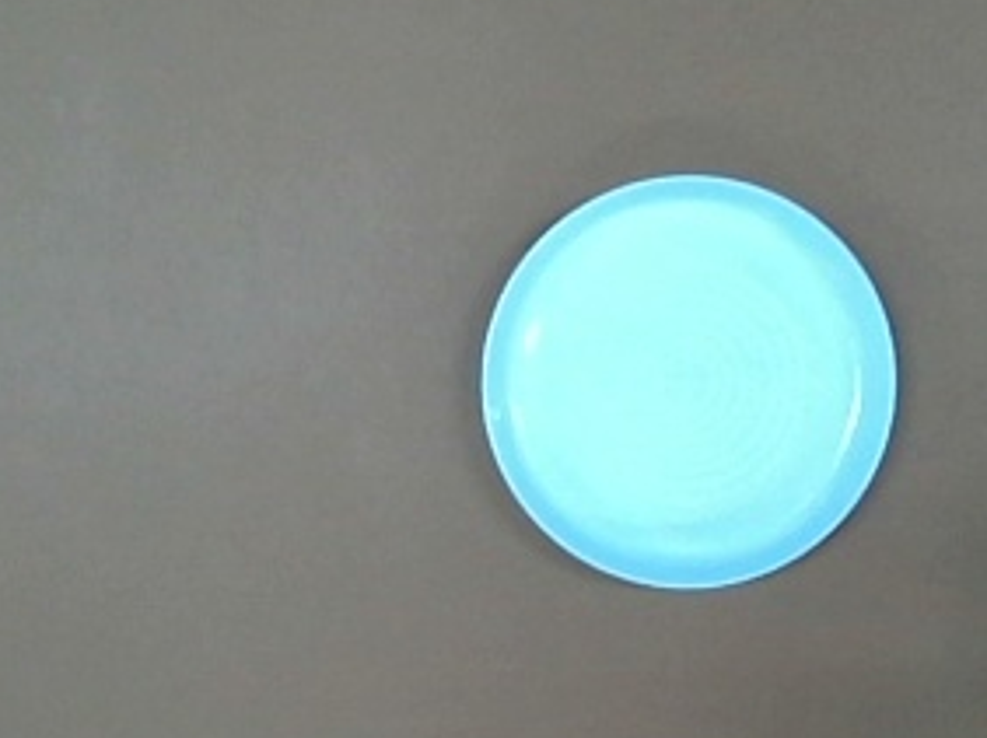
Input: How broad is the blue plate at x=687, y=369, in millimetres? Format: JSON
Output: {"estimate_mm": 185}
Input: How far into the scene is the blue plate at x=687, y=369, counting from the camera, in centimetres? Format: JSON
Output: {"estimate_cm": 62.4}
